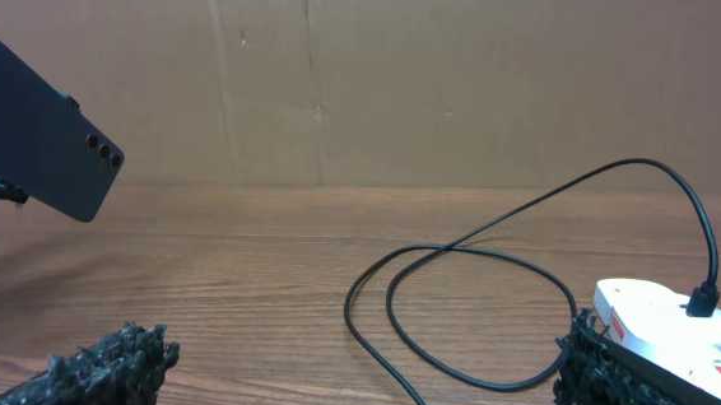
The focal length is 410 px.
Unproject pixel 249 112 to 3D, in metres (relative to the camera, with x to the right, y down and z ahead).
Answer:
(-0.171, -0.138, 0.636)

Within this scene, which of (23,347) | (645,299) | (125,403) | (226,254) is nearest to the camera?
(125,403)

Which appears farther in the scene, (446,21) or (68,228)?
(68,228)

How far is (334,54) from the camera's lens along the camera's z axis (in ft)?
1.902

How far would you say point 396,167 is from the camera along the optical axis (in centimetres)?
63.3

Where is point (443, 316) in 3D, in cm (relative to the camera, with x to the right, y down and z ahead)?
(7.6, 10.4, 37.5)

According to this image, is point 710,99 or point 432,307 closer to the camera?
point 432,307

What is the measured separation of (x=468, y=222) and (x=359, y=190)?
18.3 centimetres

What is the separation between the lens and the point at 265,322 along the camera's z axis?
15.03 inches

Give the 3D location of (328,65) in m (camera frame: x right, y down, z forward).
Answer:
(-0.046, -0.196, 0.588)

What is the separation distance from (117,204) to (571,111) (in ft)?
2.240

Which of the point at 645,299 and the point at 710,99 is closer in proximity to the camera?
the point at 645,299

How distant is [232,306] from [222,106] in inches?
13.94

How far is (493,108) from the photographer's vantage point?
57.3 cm

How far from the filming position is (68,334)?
0.384 m

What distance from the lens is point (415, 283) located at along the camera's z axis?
42.1 centimetres

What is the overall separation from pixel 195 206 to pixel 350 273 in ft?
0.996

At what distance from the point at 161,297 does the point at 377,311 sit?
0.223 meters

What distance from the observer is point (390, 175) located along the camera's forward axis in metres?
0.640

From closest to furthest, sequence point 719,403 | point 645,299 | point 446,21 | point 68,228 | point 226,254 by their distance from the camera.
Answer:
1. point 719,403
2. point 645,299
3. point 226,254
4. point 446,21
5. point 68,228

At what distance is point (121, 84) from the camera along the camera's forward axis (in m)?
0.652

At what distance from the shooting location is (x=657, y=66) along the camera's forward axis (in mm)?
515

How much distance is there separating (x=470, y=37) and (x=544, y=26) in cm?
9.3
